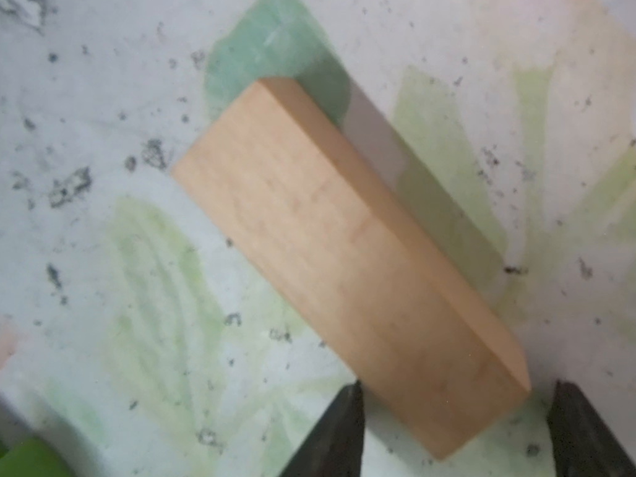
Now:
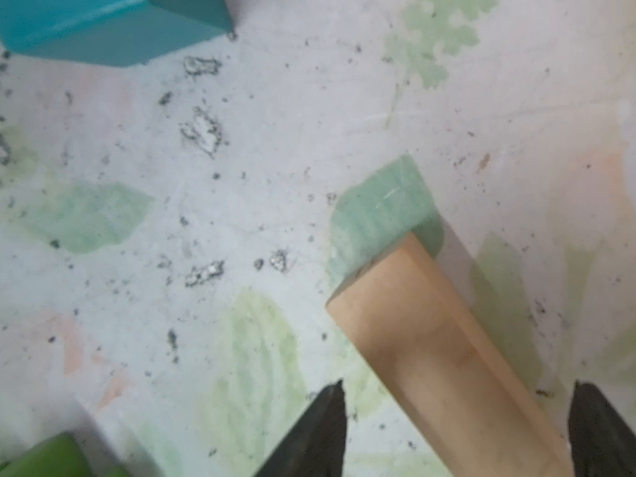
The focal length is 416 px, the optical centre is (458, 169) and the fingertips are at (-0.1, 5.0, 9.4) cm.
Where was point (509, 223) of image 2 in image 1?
[430, 49]
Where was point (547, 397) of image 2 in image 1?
[518, 274]
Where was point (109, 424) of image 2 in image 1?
[11, 389]
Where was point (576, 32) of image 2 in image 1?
out of view
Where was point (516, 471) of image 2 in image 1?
[446, 374]
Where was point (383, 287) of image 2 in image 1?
[237, 135]
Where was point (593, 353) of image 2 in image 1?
[569, 208]
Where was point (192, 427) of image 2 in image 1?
[103, 379]
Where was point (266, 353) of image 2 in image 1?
[165, 275]
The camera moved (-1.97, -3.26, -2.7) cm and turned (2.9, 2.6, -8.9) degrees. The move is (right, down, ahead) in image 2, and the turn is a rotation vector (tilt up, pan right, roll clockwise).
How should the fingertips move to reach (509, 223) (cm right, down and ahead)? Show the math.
Same point in image 1: (430, 49)
Lens distortion: small
Corrected for the turn = (430, 49) rotated by (-2.9, -2.6, 8.9) degrees = (429, 67)
Parallax in y = 67 − 223 = -156 px
Pixels from centre = 67 − 169 = -102 px
Depth = (focal length × move down − pixels from centre × move ahead) / parallax = (416 × (-3.26) − (-102) × (-2.7)) / (-156) = (-1356.16 − 275.4) / (-156) = -1631.56 / (-156) = 10.5 cm
Right of the camera ≈ 1.3 cm
Down from the camera ≈ 1.2 cm
From the fingertips = (right, down, depth) − fingertips = (1.3, 1.2, 10.5) − (-0.1, 5.0, 9.4) = (1.4, -3.8, 1.1) cm
Would the fingertips close on that exact spot? no
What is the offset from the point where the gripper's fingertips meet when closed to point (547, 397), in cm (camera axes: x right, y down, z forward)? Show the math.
Same point in image 1: (518, 274)
Lens distortion: small, but non-square pixels can throw off triangulation
Depth by eye ≈ 11.8 cm
Right of the camera ≈ 2.5 cm
Down from the camera ≈ 6.0 cm
From the fingertips = (right, down, depth) − fingertips = (2.5, 6.0, 11.8) − (-0.1, 5.0, 9.4) = (2.6, 1.0, 2.4) cm
Would the fingertips close on that exact spot? no
